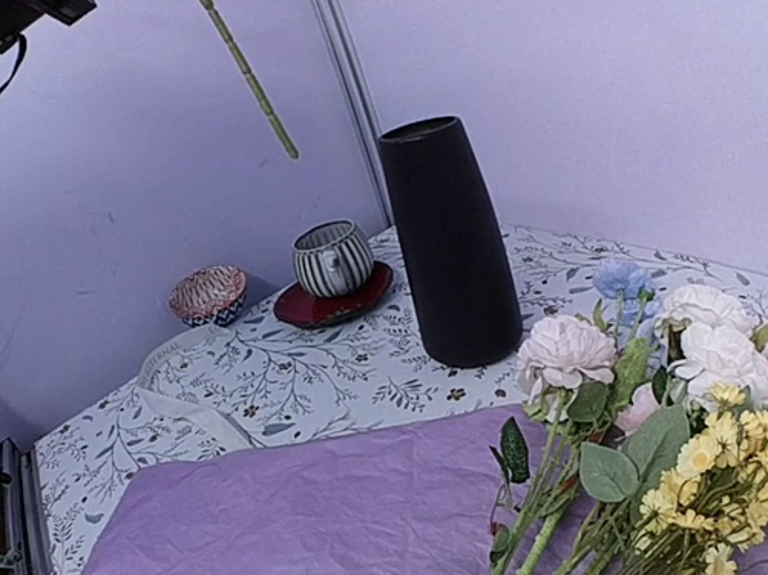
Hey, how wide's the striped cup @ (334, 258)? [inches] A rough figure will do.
4 inches.
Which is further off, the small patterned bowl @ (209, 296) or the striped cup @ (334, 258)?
The small patterned bowl.
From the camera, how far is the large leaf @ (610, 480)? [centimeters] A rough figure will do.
25 centimeters.
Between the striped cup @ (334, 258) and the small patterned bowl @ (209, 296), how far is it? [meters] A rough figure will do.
0.22 meters.
